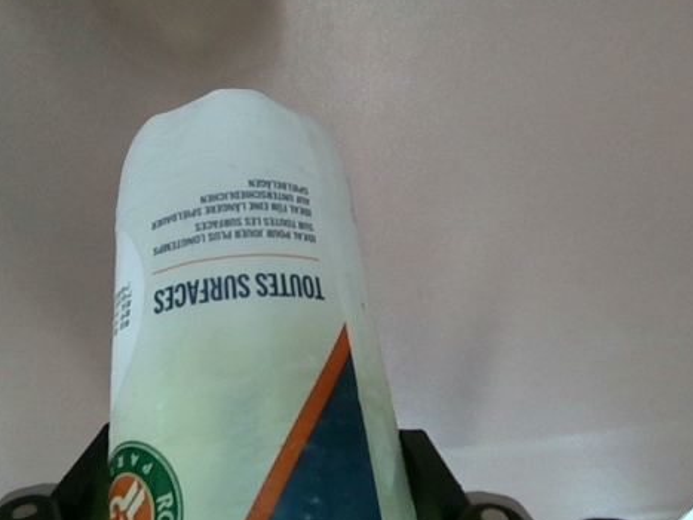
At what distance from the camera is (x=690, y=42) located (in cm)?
26.5

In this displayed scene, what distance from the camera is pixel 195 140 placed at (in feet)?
0.467

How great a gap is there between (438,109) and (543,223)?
107 mm

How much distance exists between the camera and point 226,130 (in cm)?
14.3

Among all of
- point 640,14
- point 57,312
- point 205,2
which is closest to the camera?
point 205,2

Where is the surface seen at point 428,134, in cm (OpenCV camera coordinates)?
(3.9, -6.1, 28.2)

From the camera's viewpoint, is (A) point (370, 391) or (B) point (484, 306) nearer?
(A) point (370, 391)

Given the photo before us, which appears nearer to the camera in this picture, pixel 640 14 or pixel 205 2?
pixel 205 2

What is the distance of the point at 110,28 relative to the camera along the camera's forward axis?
222 mm

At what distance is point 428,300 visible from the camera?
374 millimetres

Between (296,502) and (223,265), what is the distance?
5.1 centimetres

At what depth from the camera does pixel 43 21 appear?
8.50 inches

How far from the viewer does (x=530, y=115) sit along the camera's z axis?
0.282m

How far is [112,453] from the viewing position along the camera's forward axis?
0.123 m

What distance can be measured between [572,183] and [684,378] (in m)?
0.267

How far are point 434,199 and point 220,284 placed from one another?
205 millimetres

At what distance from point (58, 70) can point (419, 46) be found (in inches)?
6.03

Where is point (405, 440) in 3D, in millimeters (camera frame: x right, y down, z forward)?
(15, 46, 150)

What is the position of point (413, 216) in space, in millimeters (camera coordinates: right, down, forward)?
(36, -24, 319)

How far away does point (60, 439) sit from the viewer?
17.31 inches

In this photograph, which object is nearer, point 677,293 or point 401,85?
point 401,85

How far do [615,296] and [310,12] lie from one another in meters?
0.282

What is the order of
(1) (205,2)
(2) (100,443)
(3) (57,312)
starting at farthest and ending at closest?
(3) (57,312) → (1) (205,2) → (2) (100,443)
